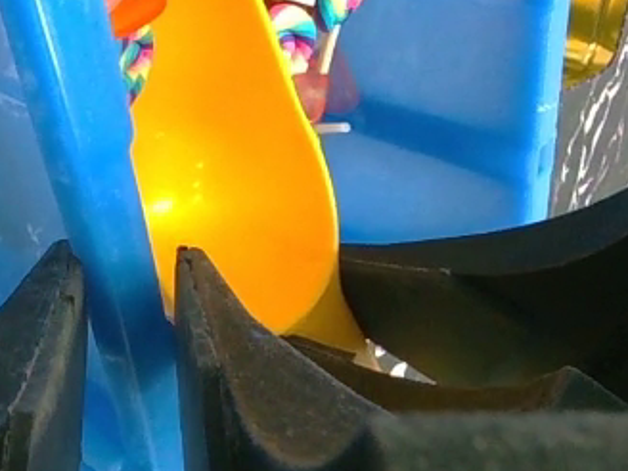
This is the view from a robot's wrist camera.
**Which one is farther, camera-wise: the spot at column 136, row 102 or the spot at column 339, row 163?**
The spot at column 339, row 163

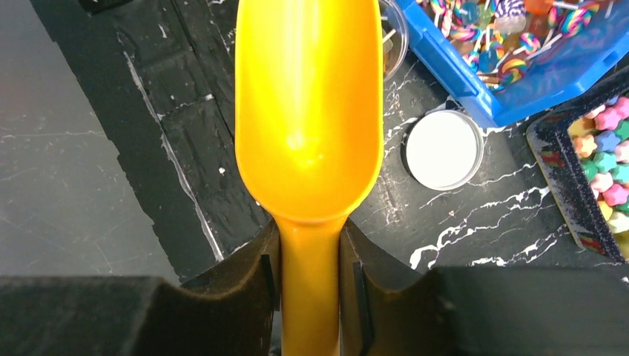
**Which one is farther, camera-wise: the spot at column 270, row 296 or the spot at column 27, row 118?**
The spot at column 27, row 118

